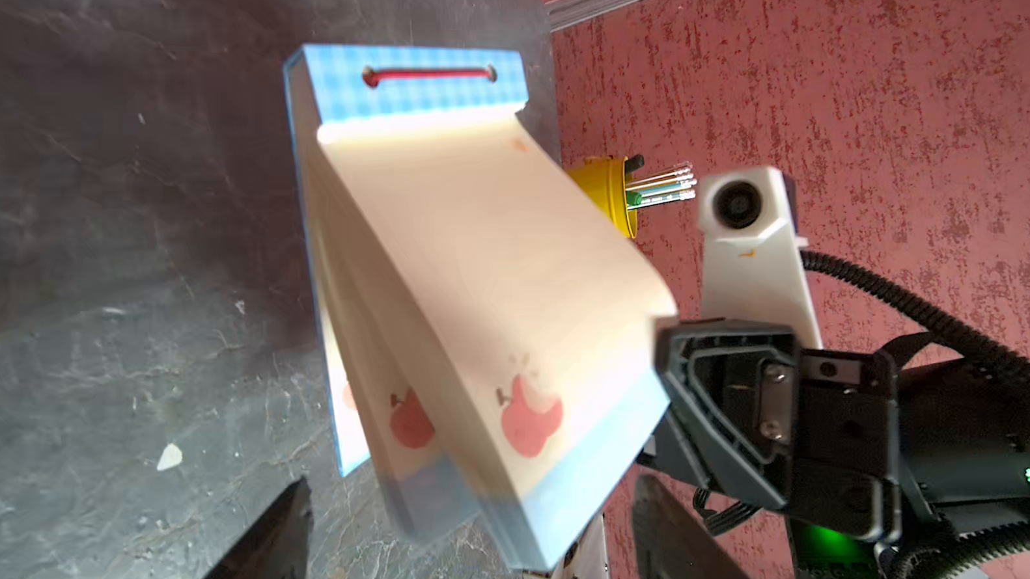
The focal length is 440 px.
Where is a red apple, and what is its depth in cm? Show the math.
Position in the image: (528, 420)
Edge pixels: (498, 396), (552, 435)
Size in the image = sqrt((552 - 498)**2 + (435 - 396)**2) = 67 px
Physical size ~ 1.7 cm
Depth = focal length * physical size / size in the image = 440 * 1.7 / 67 = 11.2 cm
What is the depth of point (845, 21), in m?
0.607
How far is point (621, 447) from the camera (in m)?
0.125
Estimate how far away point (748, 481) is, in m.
0.155
